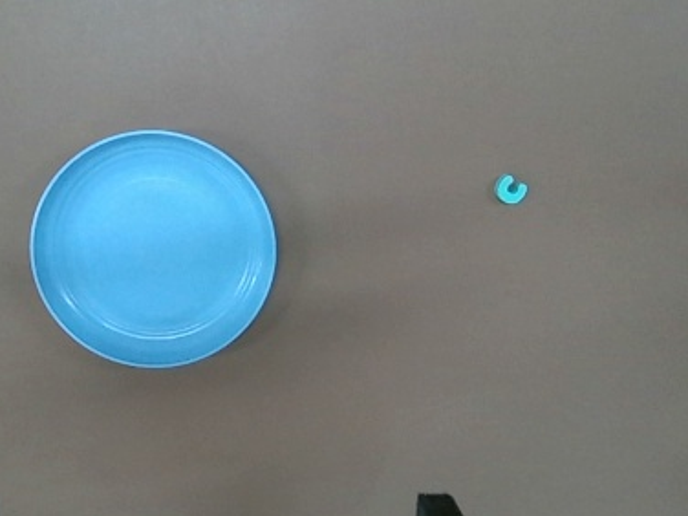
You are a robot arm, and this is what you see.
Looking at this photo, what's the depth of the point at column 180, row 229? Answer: 582 mm
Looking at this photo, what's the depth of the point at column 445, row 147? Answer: 610 mm
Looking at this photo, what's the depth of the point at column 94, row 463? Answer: 624 mm
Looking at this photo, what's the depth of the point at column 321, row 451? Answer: 660 mm
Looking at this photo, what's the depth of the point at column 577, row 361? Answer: 684 mm
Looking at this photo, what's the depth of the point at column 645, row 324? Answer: 686 mm
